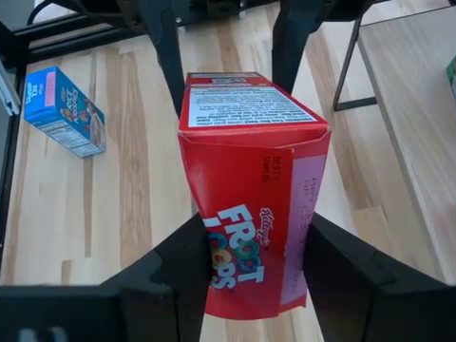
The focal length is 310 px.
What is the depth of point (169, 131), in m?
0.475
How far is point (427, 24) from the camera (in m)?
0.288
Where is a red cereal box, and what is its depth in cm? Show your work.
Location: (252, 190)
Endpoints: (190, 188), (314, 206)
Size in pixels = sqrt((314 - 190)^2 + (206 - 188)^2) = 125 px
Real size: about 3.6 cm
Distance = focal length * real size / size in pixels = 310 * 3.6 / 125 = 8.9 cm
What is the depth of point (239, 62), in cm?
49.6
